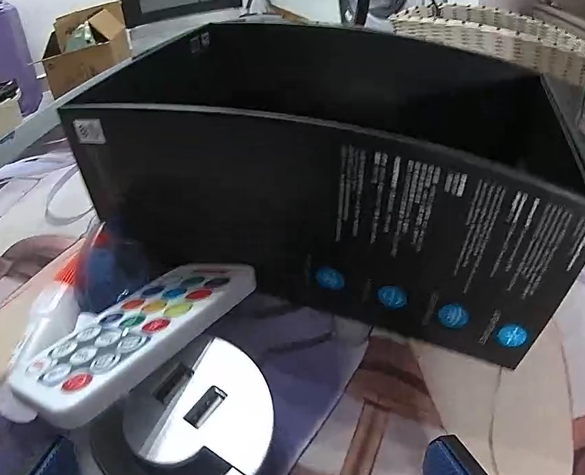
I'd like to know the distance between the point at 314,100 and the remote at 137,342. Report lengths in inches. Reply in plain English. Around 6.4 inches.
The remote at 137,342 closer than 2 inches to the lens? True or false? false
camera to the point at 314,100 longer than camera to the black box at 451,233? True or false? true
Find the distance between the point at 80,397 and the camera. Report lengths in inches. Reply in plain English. 3.3 inches.
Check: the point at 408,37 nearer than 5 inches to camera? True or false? false
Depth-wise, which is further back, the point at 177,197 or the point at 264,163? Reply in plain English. That would be the point at 177,197.
